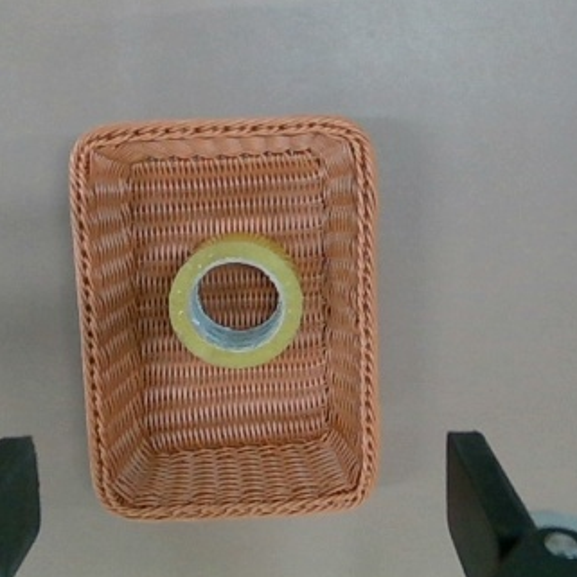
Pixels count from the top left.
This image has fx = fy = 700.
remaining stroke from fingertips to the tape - 42 cm
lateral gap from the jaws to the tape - left 4 cm
